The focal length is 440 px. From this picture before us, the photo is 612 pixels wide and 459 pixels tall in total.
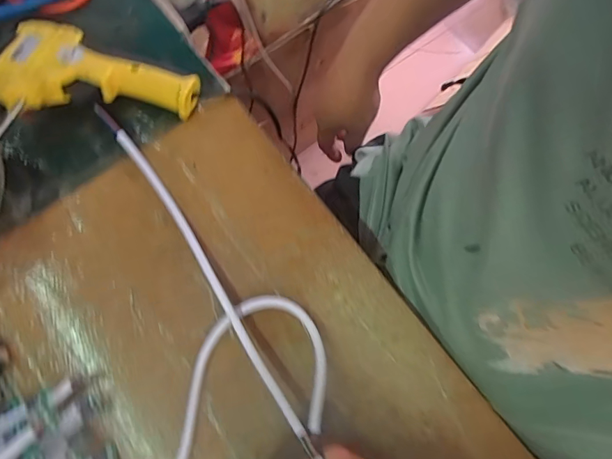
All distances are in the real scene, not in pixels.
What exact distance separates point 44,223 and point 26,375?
0.370 feet

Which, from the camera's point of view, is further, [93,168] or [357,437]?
[93,168]

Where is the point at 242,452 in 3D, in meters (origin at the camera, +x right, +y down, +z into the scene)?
(-0.044, 0.155, 0.293)

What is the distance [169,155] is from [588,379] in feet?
1.05

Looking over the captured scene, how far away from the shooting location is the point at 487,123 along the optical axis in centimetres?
28.5

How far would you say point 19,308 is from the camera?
0.31 m

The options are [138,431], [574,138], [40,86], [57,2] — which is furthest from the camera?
[57,2]

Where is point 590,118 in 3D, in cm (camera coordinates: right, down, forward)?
(13.6, -5.3, 21.9)

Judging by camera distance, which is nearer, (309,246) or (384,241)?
(309,246)

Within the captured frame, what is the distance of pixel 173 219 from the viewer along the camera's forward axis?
12.93 inches

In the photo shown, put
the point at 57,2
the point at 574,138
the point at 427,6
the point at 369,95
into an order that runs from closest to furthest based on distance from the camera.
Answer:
1. the point at 574,138
2. the point at 57,2
3. the point at 427,6
4. the point at 369,95

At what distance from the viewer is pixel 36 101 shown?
1.078 feet

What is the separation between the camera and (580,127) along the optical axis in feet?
0.73

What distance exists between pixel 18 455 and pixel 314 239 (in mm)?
236

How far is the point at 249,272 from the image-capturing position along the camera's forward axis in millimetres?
324

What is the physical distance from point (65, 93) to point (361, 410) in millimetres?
326

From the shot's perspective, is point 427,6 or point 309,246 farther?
point 427,6

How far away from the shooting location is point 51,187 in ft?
1.11

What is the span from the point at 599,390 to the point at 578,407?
1.8cm

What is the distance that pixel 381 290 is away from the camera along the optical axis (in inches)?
12.86

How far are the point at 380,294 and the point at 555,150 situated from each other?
0.484 ft

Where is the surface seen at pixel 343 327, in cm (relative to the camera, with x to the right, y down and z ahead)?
(2.7, 7.3, 31.9)

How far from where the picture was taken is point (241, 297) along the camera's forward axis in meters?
0.32
